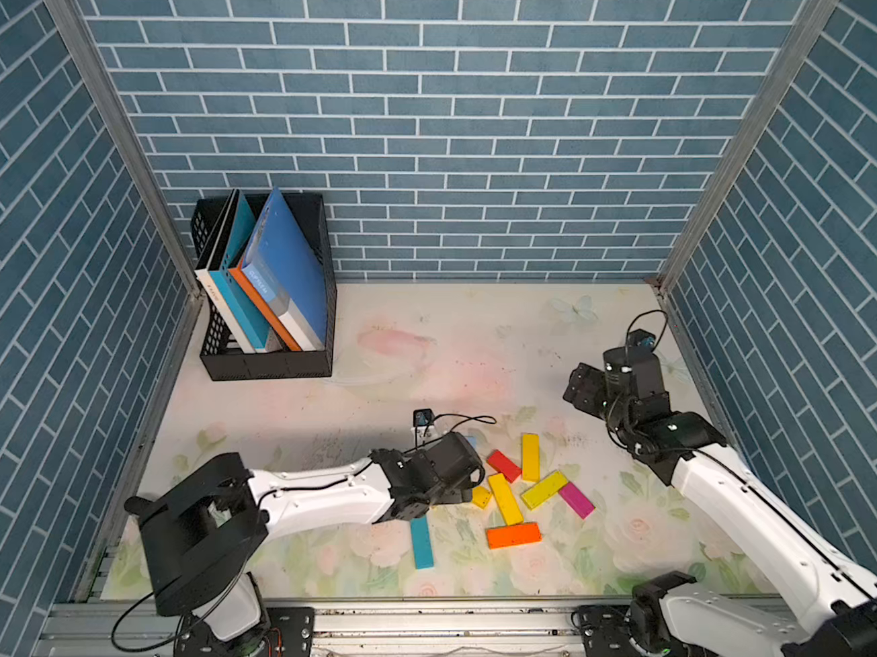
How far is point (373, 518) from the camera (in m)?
0.583
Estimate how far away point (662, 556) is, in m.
0.839
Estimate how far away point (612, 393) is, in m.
0.650
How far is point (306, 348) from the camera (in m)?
0.994
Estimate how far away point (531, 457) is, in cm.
93.5
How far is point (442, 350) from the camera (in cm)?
111.0
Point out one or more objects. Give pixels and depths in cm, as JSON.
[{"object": "white black book", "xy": [234, 328], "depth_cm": 93.3}, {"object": "orange spine book", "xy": [275, 326], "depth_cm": 94.4}, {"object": "black mesh book basket", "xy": [226, 356], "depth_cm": 110.4}, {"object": "orange block", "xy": [503, 537], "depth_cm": 85.1}, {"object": "teal book", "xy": [242, 310], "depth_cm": 89.3}]
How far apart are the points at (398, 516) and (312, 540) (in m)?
0.314
